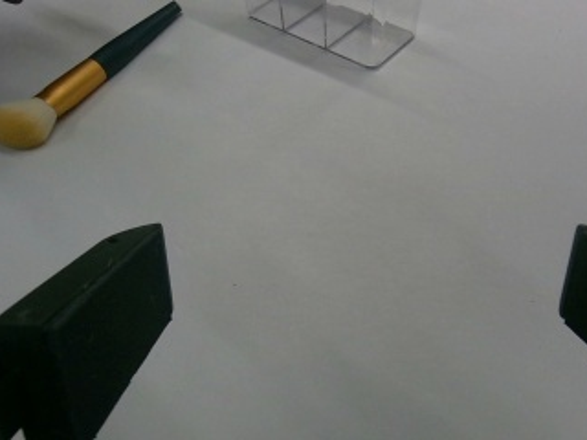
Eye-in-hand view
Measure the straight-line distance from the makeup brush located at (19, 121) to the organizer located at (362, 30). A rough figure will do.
It's about 8 inches.
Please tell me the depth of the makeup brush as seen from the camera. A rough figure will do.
Close to 9 inches.
